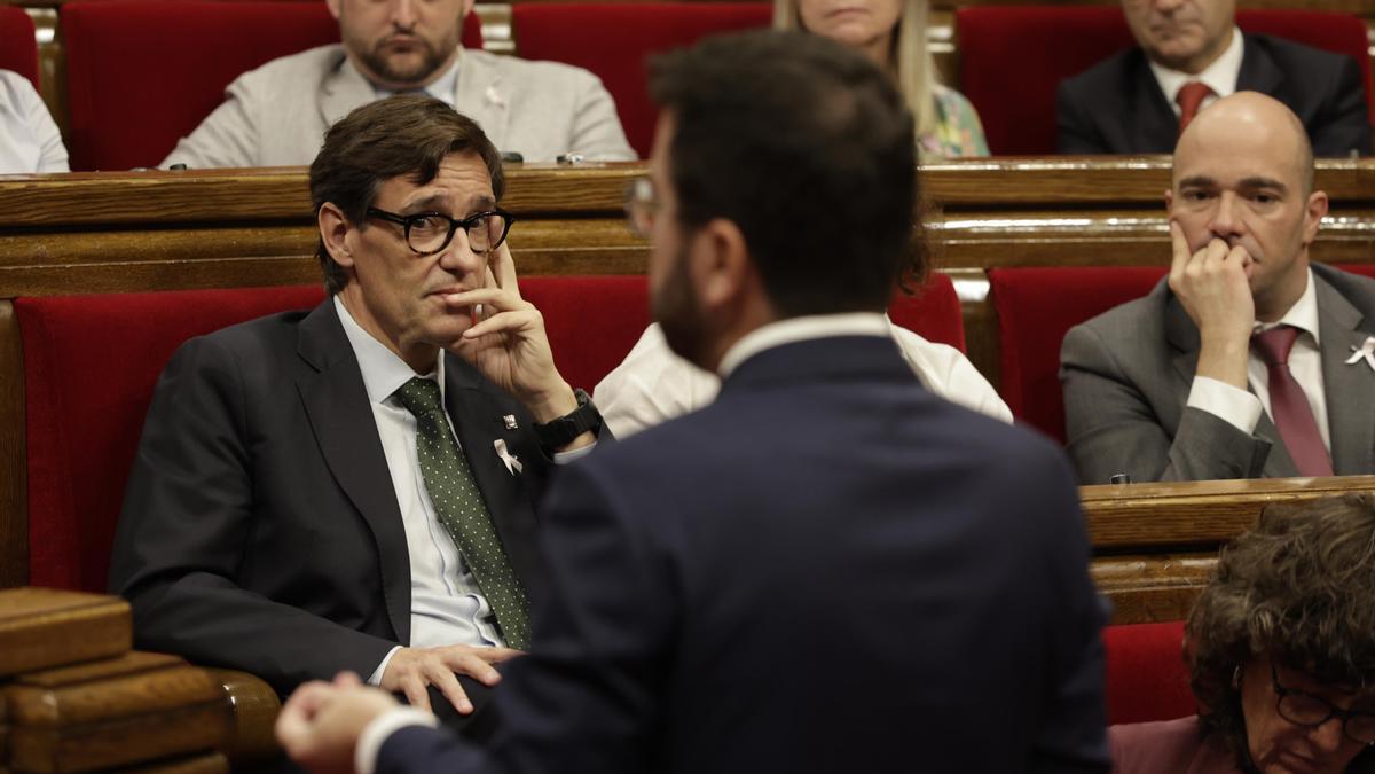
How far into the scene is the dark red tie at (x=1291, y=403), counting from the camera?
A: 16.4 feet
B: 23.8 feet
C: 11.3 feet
C: 11.3 feet

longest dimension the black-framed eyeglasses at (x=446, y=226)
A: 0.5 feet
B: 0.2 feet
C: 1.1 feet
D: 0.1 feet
A: 0.5 feet

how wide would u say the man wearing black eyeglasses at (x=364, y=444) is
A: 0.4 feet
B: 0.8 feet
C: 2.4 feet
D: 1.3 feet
D: 1.3 feet

